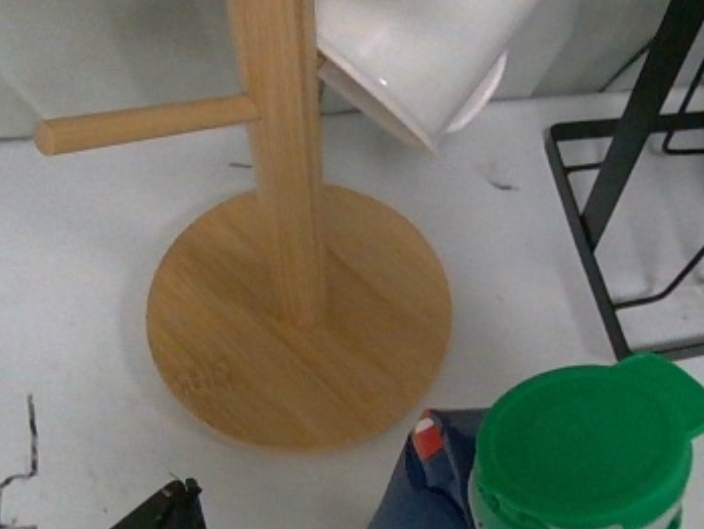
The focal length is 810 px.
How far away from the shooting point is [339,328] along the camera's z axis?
0.335 metres

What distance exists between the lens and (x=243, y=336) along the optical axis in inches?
13.08

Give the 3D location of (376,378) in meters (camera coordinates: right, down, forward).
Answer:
(0.010, 0.046, 0.325)

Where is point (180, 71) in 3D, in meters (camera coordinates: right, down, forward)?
(-0.071, -0.080, 0.353)

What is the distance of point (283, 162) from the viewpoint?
0.242m

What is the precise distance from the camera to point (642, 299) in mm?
347

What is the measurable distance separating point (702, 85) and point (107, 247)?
30.7cm

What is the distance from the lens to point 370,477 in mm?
316

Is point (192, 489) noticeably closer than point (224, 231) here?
Yes

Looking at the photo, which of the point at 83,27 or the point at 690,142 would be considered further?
the point at 690,142

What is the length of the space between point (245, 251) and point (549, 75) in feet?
0.566

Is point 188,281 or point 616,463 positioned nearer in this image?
point 616,463

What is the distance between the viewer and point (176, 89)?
0.366m

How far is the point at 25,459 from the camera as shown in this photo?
12.58 inches

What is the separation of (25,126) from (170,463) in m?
0.170

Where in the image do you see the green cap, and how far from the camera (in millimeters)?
[585, 459], 107 millimeters

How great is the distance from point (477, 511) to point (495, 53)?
174 mm

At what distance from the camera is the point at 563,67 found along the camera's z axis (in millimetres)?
389
